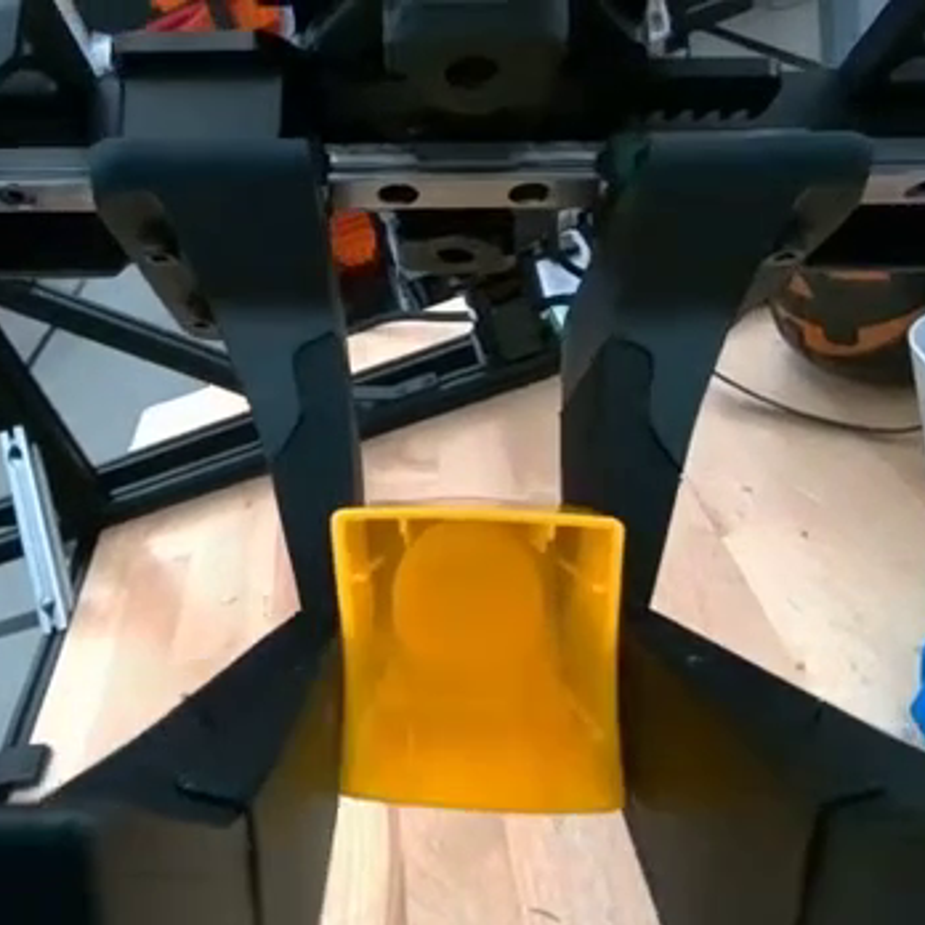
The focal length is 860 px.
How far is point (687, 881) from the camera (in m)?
0.078
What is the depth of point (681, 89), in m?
0.118
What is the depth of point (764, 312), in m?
0.594
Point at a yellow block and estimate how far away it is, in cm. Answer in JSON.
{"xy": [477, 586], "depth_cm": 9.3}
